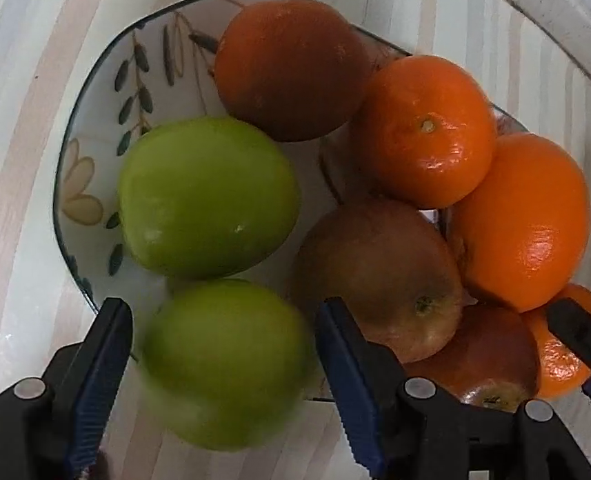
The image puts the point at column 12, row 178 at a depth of 13.9cm.
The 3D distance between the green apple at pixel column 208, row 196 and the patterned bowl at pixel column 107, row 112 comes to 5.6cm.
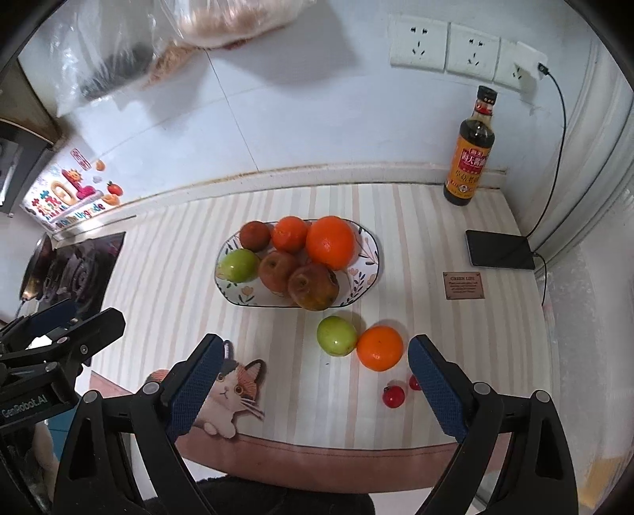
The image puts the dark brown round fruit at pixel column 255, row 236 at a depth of 39.0cm.
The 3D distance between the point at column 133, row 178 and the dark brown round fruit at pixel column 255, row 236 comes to 41.0cm.
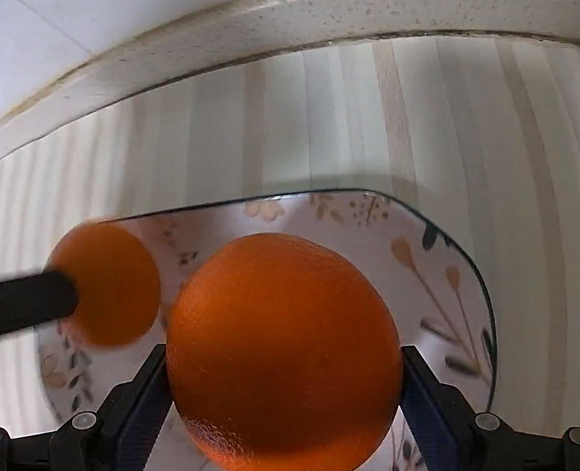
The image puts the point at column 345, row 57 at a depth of 19.9cm.
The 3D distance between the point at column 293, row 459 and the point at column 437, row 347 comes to 9.6cm.
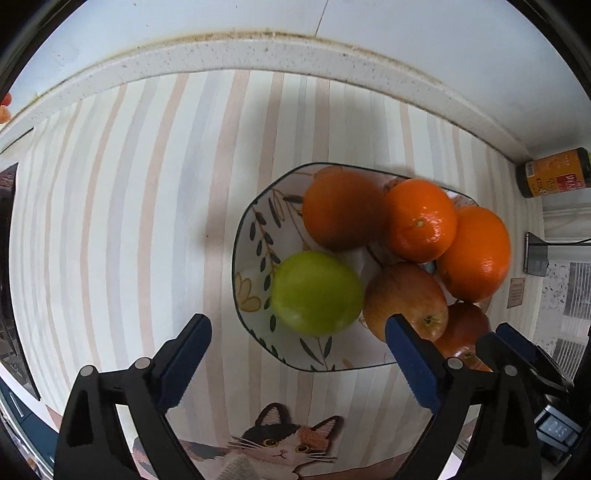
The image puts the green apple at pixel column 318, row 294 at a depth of 12.1cm.
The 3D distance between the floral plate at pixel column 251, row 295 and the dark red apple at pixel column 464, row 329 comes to 15.8cm.
